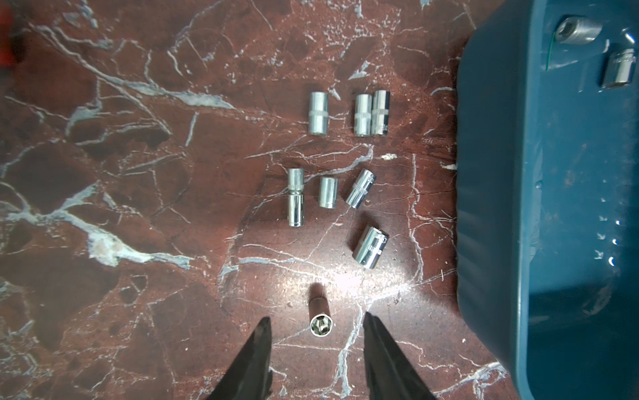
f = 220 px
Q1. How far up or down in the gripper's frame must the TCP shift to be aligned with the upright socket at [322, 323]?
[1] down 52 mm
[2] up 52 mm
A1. [1]

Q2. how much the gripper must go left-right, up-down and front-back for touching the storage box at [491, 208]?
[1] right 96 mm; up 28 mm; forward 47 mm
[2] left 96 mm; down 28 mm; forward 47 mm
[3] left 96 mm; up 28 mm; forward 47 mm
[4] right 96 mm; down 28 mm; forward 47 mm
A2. [1]

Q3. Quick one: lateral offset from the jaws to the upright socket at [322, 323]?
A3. Right 2 mm.

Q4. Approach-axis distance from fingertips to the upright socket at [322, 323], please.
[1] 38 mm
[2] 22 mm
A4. [1]

